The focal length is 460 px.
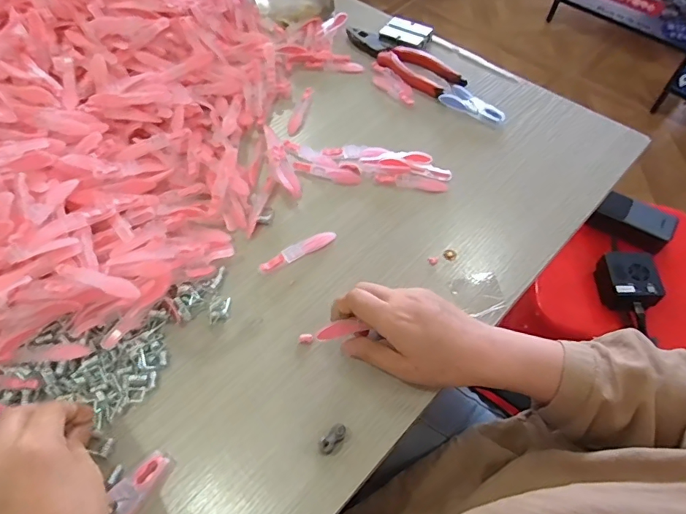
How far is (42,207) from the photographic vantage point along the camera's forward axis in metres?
0.435

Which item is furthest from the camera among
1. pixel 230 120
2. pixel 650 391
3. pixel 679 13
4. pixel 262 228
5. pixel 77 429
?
pixel 679 13

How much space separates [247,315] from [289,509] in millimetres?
165

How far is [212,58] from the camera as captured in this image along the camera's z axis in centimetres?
57.8

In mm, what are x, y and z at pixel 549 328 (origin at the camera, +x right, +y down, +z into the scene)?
(326, 113, 691)

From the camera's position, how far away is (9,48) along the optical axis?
0.525m

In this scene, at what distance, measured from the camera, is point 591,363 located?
340mm

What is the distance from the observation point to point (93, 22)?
55.7 centimetres

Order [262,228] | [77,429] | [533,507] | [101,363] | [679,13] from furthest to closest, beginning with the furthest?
[679,13] → [262,228] → [101,363] → [77,429] → [533,507]

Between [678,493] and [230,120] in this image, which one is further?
[230,120]

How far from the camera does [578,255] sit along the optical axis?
0.740 m

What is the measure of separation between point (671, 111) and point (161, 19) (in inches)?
71.27

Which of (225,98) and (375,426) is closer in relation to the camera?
(375,426)

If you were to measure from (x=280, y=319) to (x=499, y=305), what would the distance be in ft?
0.648

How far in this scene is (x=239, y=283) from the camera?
442 mm

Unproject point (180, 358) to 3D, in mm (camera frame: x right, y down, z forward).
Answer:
(-141, 88, 411)

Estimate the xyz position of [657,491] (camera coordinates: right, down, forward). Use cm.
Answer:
(16.8, 12.5, 22.9)

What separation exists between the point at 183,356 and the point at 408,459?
232 millimetres

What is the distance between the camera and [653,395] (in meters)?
0.325

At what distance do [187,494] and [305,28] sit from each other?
584mm

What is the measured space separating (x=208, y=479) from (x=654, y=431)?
337mm

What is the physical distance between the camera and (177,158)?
0.519m
